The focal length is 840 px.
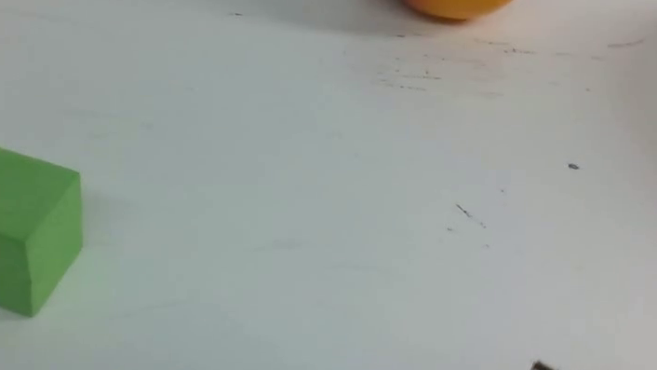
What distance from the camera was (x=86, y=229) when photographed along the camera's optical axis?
10.81 inches

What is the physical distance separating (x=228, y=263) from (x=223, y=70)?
0.114 m

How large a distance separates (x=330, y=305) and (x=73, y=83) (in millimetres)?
145

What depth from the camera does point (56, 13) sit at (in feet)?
1.216

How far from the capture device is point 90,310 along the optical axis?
249 millimetres

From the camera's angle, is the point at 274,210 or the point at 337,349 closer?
the point at 337,349

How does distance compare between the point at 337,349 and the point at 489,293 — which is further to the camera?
the point at 489,293

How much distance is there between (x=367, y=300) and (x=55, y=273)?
0.100 metres

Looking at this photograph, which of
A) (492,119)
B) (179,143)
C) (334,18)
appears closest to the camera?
(179,143)

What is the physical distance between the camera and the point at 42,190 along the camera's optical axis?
23.4cm

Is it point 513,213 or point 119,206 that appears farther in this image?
point 513,213

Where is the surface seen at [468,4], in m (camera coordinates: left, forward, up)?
(-0.064, 0.407, 0.083)

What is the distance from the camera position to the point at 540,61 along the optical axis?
41.5cm

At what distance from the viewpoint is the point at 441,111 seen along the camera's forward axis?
14.48 inches

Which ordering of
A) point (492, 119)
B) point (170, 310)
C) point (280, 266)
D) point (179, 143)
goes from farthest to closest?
point (492, 119) > point (179, 143) > point (280, 266) > point (170, 310)

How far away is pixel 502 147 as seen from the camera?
35.6 centimetres

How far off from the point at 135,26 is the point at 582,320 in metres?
0.223

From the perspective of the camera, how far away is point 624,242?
1.064 feet

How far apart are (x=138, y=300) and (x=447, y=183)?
0.439ft

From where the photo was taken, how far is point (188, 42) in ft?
1.220

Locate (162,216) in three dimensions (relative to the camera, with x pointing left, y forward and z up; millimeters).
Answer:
(57, 286, -11)

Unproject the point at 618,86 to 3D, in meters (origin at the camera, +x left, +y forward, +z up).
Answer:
(-0.132, 0.411, 0.045)

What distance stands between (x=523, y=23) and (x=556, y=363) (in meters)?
0.219
